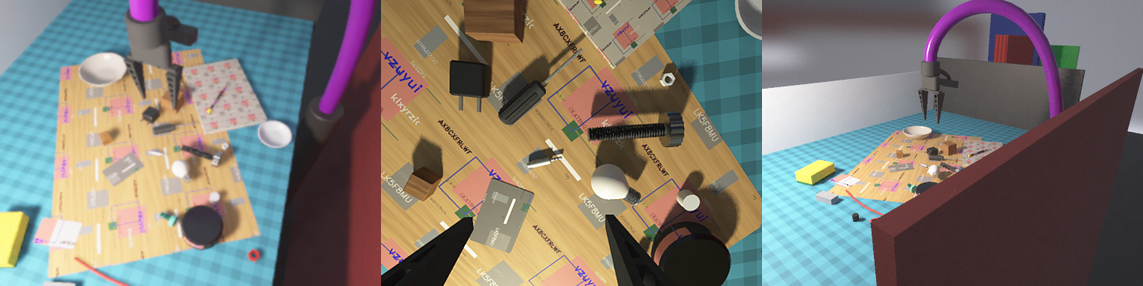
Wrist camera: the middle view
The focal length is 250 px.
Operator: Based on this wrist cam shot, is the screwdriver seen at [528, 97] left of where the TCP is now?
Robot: yes
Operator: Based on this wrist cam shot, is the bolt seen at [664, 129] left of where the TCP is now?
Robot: no
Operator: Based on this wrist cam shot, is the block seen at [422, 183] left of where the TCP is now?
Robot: yes
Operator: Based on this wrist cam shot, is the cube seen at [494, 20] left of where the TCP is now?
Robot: yes
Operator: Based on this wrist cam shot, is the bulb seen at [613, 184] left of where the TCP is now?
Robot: no
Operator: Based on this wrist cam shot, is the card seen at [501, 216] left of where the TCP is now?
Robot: yes
